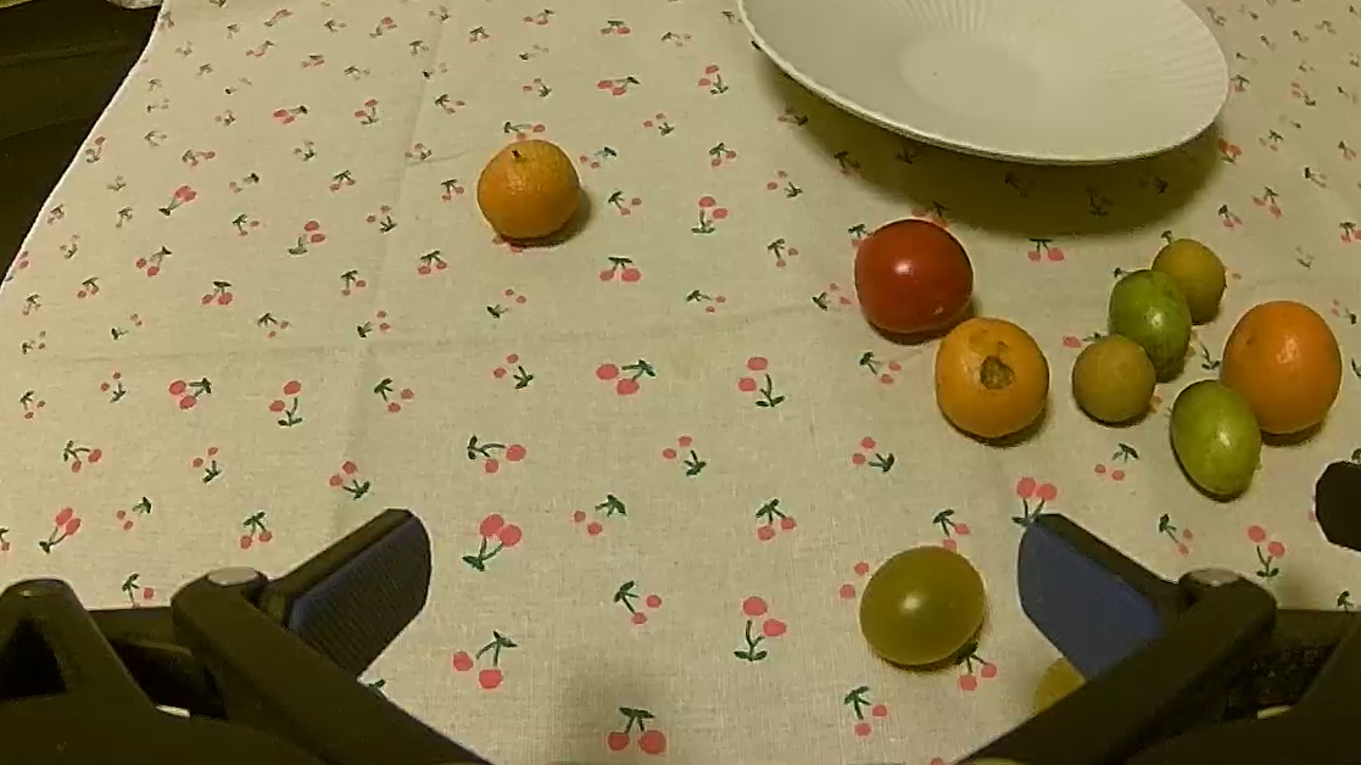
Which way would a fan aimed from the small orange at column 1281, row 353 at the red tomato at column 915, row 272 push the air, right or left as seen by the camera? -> Left
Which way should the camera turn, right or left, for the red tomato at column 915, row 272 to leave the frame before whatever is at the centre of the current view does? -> Left
